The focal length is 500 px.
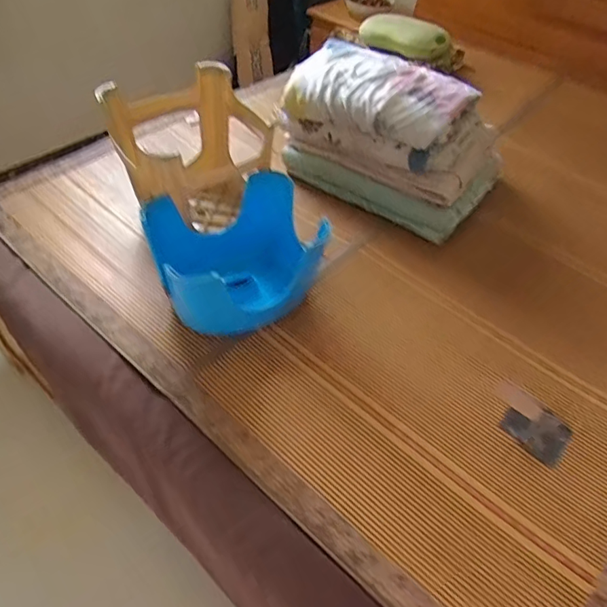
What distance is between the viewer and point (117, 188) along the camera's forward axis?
1.25 metres

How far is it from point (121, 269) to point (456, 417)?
737mm

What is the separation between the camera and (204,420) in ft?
2.78

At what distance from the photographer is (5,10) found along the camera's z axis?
175.5 centimetres

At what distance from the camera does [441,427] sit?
87.8 centimetres

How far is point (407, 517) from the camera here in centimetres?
78.5

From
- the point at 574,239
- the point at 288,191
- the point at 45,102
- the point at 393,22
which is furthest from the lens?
the point at 45,102

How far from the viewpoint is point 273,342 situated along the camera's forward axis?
0.97m

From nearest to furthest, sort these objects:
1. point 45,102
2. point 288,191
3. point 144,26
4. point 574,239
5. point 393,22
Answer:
point 288,191 → point 574,239 → point 393,22 → point 45,102 → point 144,26

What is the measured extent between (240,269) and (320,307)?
7.24 inches

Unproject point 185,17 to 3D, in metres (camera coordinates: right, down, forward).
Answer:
(-0.556, -1.340, 2.354)

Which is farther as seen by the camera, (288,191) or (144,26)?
(144,26)

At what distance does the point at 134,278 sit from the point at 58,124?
1.33 meters

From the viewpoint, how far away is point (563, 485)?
0.82 metres

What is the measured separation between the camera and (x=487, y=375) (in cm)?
94.6

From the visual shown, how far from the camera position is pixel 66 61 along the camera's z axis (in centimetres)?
200.4

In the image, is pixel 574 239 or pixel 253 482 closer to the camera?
pixel 253 482

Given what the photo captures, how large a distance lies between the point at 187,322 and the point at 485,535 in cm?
61.0

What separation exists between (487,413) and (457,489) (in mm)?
163

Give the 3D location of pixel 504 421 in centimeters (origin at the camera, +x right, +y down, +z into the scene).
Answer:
(36.0, 21.1, 89.7)

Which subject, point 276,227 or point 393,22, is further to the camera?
point 393,22

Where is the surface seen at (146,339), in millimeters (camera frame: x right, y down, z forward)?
(-294, 68, 938)

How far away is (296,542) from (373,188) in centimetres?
82.4
